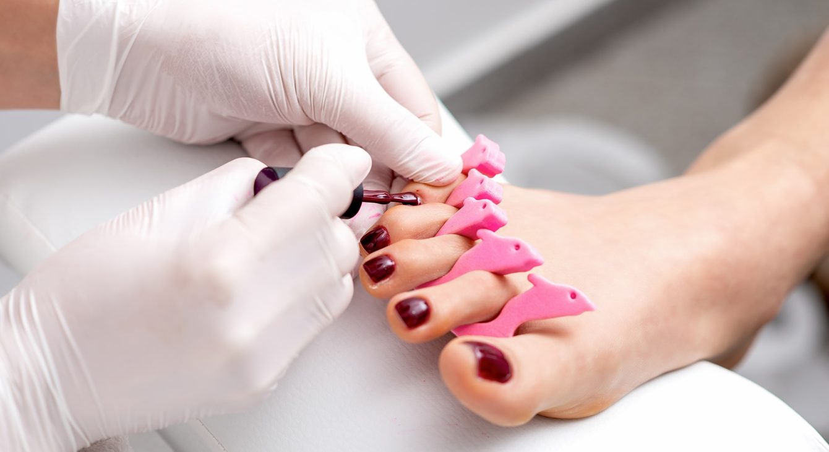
<question>how far past the pink foam spacer near (x=531, y=308) is the spot at (x=755, y=255), depth-wise
Give it in m.</question>
<answer>0.100m</answer>
<question>how far past the spot at (x=391, y=374) is the spot at (x=243, y=135), depth-wise
Give it in m.</question>
<answer>0.070m</answer>
<question>From this vantage point, how far off is the nail polish brush? Give it in m.</question>
<answer>0.375m</answer>
<question>please estimate depth for the polish applicator cap
Give it in m.</question>
<answer>0.367m</answer>
<question>What's the camera's distance to the spot at (x=120, y=237)? Give it in m.</question>
<answer>0.349m</answer>
<question>Find the distance between the spot at (x=391, y=374) and the nail polish brush near (x=355, y=200). Give it in m.</question>
<answer>0.062m</answer>
